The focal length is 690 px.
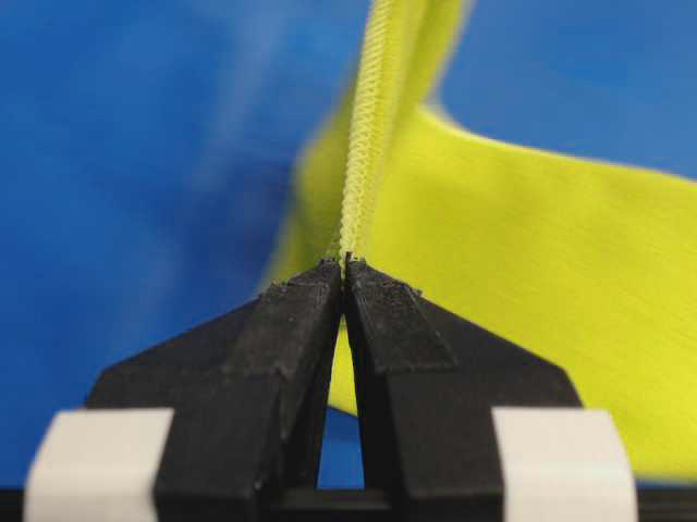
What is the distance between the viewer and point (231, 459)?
77 millimetres

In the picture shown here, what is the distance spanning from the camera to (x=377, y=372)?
96mm

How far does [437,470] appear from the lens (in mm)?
76

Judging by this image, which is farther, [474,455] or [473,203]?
[473,203]

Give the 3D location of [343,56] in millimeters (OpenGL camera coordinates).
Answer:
(4, 99, -340)

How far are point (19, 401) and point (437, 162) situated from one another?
19.5 cm

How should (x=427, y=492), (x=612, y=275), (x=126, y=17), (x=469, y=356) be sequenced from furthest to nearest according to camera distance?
(x=126, y=17) → (x=612, y=275) → (x=469, y=356) → (x=427, y=492)

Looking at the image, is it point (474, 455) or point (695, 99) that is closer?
point (474, 455)

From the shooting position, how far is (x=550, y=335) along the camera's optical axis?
26.9 centimetres

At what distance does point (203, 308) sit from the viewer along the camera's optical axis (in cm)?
28.0

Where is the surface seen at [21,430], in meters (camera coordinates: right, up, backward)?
(-0.118, -0.065, -0.258)

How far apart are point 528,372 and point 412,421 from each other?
0.061 feet

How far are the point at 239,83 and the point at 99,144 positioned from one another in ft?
0.23

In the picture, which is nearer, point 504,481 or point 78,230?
point 504,481

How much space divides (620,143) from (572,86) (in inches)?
1.46

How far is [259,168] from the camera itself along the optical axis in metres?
0.31

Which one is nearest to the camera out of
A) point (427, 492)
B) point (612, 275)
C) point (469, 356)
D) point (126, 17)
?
point (427, 492)

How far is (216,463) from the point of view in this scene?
3.02 inches

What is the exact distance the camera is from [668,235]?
0.28 metres

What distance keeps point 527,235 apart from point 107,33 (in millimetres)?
229

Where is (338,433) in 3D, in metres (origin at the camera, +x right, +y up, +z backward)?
(0.001, -0.066, -0.259)

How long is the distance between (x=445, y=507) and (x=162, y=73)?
303 millimetres

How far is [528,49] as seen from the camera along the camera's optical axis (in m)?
0.34
